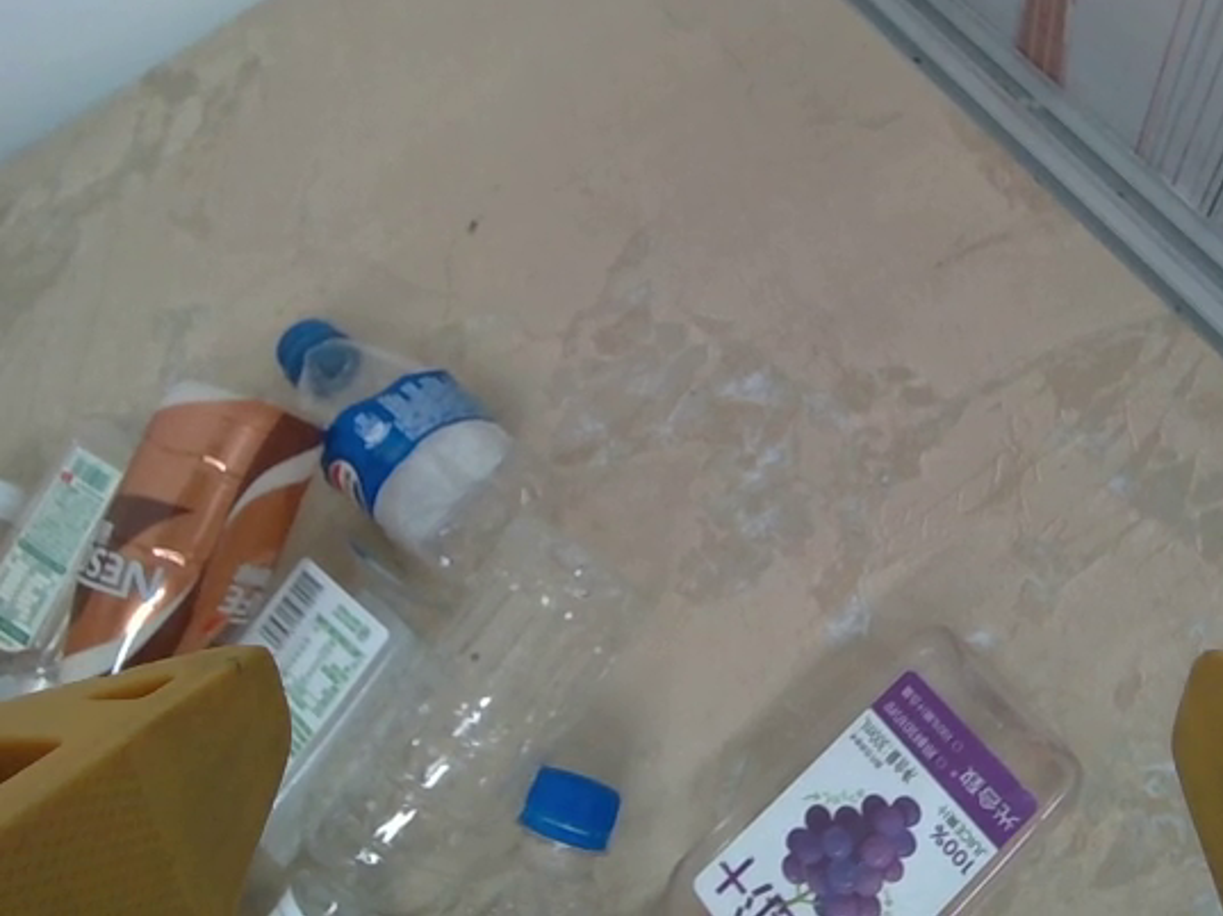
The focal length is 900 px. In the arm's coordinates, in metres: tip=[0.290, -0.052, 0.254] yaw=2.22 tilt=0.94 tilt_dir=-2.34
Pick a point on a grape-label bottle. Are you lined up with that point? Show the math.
Grape-label bottle: at (877, 819)
Spot straight below the gripper: (872, 770)
Error right in the picture ≈ 0.000 m
Error up in the picture ≈ -0.014 m
Picture right, in the arm's axes = (cos(yaw), sin(yaw)) = (cos(2.22), sin(2.22)) = (-0.605, 0.797)
Picture up, in the arm's axes = (-sin(yaw), cos(yaw)) = (-0.797, -0.605)
Move = error right · picture right + error up · picture up = 0.000 · (-0.605, 0.797) + (-0.014) · (-0.797, -0.605) = (0.011, 0.008) m
Target = tip + move = (0.290, -0.052) + (0.011, 0.008) = (0.301, -0.044) m
Distance to move = √(0.011² + 0.008²) = 0.014 m
Lined up (within 0.02 m)? 0.014 < 0.02, so yes
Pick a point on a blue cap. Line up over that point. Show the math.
Blue cap: at (565, 807)
Spot straight below the gripper: (872, 770)
Error right in the picture ≈ -0.098 m
Error up in the picture ≈ -0.011 m
Picture right, in the arm's axes = (cos(yaw), sin(yaw)) = (cos(2.22), sin(2.22)) = (-0.605, 0.797)
Picture up, in the arm's axes = (-sin(yaw), cos(yaw)) = (-0.797, -0.605)
Move = error right · picture right + error up · picture up = -0.098 · (-0.605, 0.797) + (-0.011) · (-0.797, -0.605) = (0.068, -0.071) m
Target = tip + move = (0.290, -0.052) + (0.068, -0.071) = (0.358, -0.123) m
Distance to move = √(0.068² + (-0.071)²) = 0.098 m
Lined up already (within 0.02 m)? 0.098 ≥ 0.02, so no
